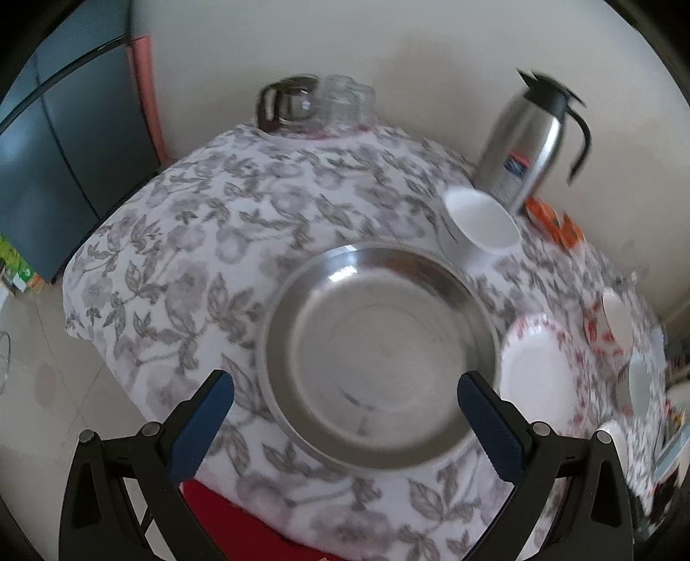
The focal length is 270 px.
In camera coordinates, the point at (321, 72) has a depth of 49.2 centimeters.
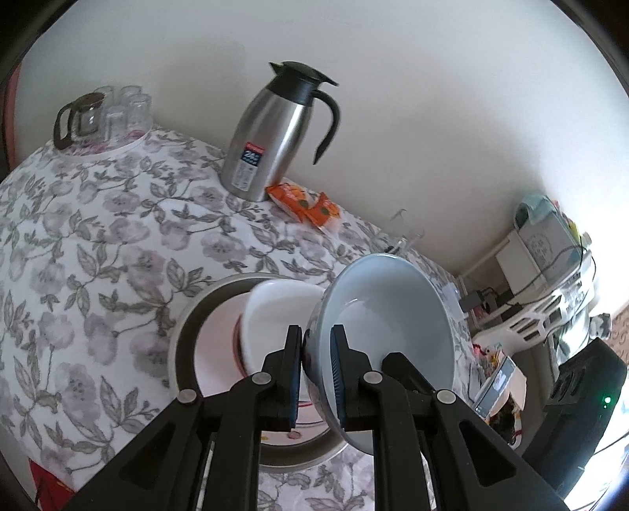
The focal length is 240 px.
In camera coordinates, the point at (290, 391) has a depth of 7.7 centimeters.
